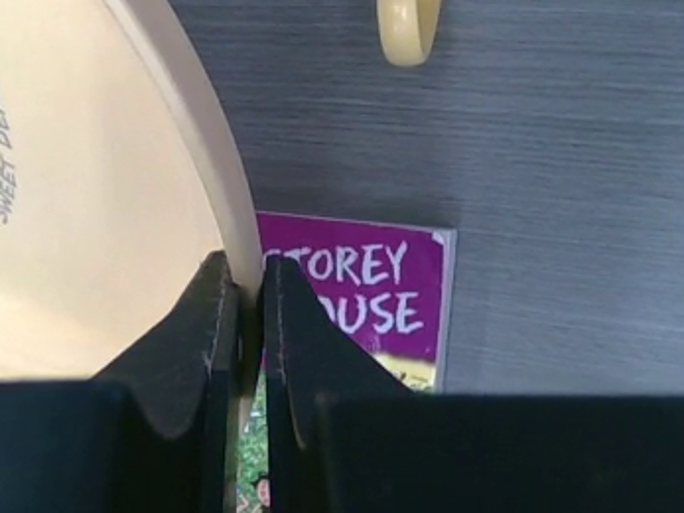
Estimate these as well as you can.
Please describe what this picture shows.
A dark gripper holds the rim of a pale, rounded object above a grey surface, on which a book with a purple cover lies, while part of a small yellowish object appears at the top.

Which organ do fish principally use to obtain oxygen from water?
Fish principally use their gills to obtain oxygen from water.

Is it the spot at (592,375) or the spot at (251,294) that's farther from the camera? Answer in a sentence.
Of the spot at (592,375) and the spot at (251,294), the more remote from the camera is the spot at (592,375).

Which object has the greater depth, the spot at (606,97) or the spot at (192,300)? Answer in a sentence.
Of the two, the spot at (606,97) and the spot at (192,300), the farther is the spot at (606,97).

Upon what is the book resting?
A grey, streaked surface

Tell me if the spot at (673,344) is farther away than the spot at (66,182). Return a boolean.
True

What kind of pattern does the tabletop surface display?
Fine horizontal streaks, like wood grain

